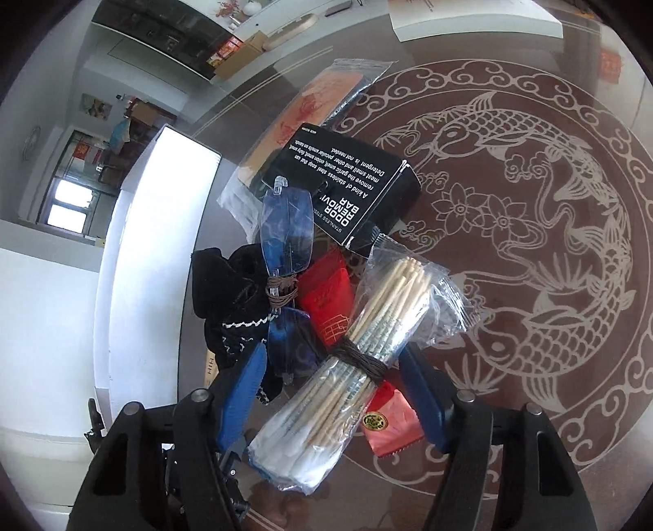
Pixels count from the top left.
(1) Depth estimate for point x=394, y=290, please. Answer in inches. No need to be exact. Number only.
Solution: 4
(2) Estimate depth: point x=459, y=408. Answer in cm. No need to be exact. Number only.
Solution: 7
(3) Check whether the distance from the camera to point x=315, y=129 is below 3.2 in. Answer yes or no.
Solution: no
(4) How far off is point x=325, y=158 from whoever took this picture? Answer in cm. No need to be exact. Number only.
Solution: 14
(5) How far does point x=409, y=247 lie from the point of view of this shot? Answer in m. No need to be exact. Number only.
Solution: 0.14
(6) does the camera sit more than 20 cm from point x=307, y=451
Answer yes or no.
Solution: no
